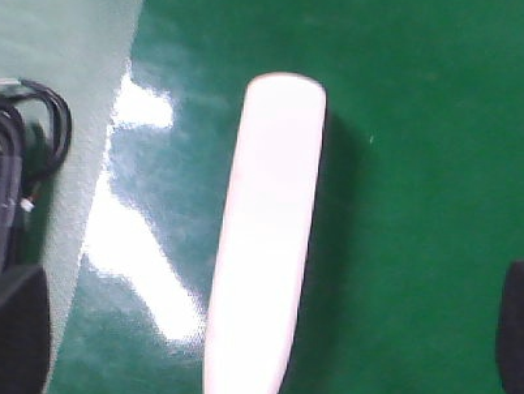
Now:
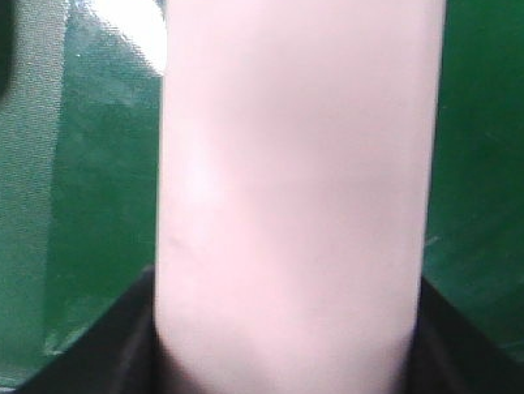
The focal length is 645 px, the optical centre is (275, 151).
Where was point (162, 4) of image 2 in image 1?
[162, 228]
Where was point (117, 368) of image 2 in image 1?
on the gripper
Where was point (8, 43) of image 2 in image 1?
[35, 259]
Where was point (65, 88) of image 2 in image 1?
[75, 296]
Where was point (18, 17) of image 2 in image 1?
[47, 238]
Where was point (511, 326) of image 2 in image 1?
out of view
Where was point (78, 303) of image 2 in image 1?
out of view
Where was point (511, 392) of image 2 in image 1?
on the gripper
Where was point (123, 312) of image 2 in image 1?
on the gripper
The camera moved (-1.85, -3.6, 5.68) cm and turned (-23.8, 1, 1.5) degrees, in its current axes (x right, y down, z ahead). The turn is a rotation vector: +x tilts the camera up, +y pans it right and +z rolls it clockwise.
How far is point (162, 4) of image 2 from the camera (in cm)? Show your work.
Match in image 1: (162, 228)
Lens distortion: small
Corrected for the turn = (162, 228) rotated by (23.8, -1, -1.5) degrees = (144, -43)
Parallax in y = -43 − 4 = -47 px
Pixels from centre = -43 − 151 = -194 px
Depth = (focal length × move down − pixels from centre × move ahead) / parallax = (645 × (-3.6) − (-194) × 5.68) / (-47) = (-2322 − (-1101.92)) / (-47) = -1220.08 / (-47) = 26.0 cm
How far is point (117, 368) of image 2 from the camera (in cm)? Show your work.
Match in image 1: it moves with the camera, so can't triangulate
Depth ≈ 9.1 cm
